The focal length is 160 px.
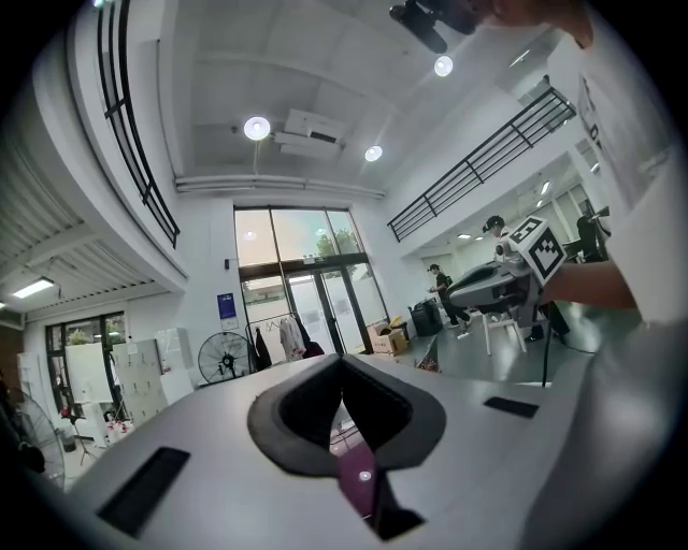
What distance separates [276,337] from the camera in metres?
2.953

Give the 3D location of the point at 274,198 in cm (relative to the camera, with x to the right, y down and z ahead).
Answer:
(-173.6, -206.0, 390.9)

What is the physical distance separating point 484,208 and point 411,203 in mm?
2192

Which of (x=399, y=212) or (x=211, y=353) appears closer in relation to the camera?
(x=211, y=353)

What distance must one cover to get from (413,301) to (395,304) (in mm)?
838

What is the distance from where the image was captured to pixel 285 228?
4.083 meters

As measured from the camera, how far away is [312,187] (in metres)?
4.316

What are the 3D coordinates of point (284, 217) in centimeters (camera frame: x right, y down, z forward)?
(-153.2, -159.9, 419.9)

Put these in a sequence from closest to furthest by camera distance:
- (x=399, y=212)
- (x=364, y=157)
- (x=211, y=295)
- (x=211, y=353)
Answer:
(x=211, y=353) < (x=211, y=295) < (x=364, y=157) < (x=399, y=212)

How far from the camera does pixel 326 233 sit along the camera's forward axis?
15.306 feet

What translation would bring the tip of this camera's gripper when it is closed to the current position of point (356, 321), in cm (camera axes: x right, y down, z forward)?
(41.0, 114.1, 396.4)

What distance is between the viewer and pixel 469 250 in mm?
4959

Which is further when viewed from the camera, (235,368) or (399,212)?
(399,212)

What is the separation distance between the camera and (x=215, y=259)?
2.776 m

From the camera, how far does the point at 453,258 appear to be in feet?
17.803

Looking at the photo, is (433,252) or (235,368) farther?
(433,252)

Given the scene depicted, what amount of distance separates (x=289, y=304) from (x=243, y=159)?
406.5cm

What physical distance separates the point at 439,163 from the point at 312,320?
5441 mm

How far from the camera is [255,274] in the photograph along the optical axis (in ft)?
10.656

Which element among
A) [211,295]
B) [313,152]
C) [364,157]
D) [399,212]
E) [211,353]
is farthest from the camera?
[399,212]

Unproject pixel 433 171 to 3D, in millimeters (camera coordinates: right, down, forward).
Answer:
(2711, -3025, 3844)

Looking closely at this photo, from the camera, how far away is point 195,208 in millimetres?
2825

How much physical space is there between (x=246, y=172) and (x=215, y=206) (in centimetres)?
133.5

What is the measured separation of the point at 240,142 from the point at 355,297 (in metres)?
5.017

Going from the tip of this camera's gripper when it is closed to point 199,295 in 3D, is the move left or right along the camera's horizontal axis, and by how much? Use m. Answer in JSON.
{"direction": "left", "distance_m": 2.562}

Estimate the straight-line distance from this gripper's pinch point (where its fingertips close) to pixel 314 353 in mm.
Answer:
3119

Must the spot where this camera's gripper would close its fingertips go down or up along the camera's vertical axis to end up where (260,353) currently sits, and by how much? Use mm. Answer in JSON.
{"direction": "down", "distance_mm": 1298}
